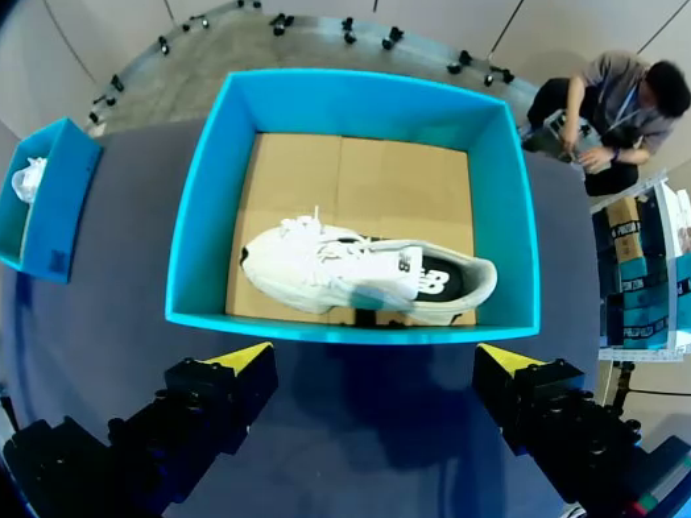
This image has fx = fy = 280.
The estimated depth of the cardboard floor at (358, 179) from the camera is 40.0 cm.
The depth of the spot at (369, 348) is 35.9 cm.
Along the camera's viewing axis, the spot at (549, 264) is 39.1 cm out.
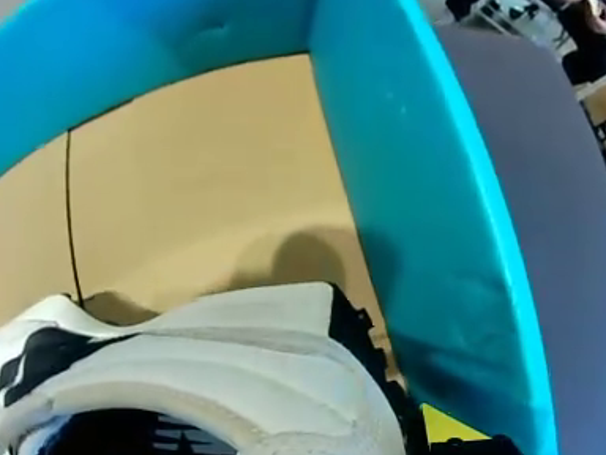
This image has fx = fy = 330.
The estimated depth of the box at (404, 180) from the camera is 14.0 cm.
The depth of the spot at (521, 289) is 8.3 cm.
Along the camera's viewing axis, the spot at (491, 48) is 28.1 cm out.
